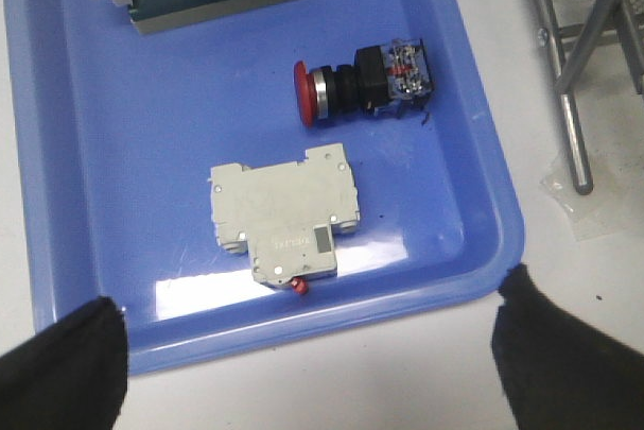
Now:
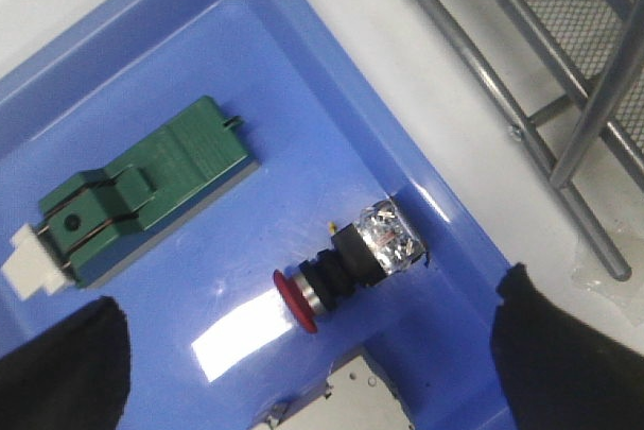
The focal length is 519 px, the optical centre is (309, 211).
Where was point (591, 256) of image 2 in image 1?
[564, 170]
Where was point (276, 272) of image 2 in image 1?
[300, 63]
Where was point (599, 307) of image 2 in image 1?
[553, 213]
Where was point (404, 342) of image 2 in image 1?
[377, 175]
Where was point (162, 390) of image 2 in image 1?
[159, 134]
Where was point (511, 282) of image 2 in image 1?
on the gripper
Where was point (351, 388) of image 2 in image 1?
[322, 164]
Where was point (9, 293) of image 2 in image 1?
[68, 9]
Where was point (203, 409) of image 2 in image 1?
[186, 162]
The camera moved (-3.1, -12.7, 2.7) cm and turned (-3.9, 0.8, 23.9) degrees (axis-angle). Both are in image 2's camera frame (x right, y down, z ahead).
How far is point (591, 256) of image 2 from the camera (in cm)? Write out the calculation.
Same point in image 1: (564, 170)
Lens distortion: small
Corrected for the turn = (564, 170) rotated by (3.9, -0.8, -23.9) degrees = (513, 36)
Parallax in y = 36 - 256 = -220 px
Pixels from centre = 36 - 211 = -175 px
Depth = (focal length * move down - pixels from centre * move ahead) / parallax = (519 * (-12.7) - (-175) * 2.7) / (-220) = (-6591.3 - (-472.5)) / (-220) = -6118.8 / (-220) = 27.8 cm
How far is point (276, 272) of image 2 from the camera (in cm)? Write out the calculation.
Same point in image 1: (300, 63)
Lens distortion: small
Corrected for the turn = (300, 63) rotated by (3.9, -0.8, -23.9) degrees = (225, 43)
Parallax in y = 43 - 272 = -229 px
Pixels from centre = 43 - 211 = -168 px
Depth = (focal length * move down - pixels from centre * move ahead) / parallax = (519 * (-12.7) - (-168) * 2.7) / (-229) = (-6591.3 - (-453.6)) / (-229) = -6137.7 / (-229) = 26.8 cm
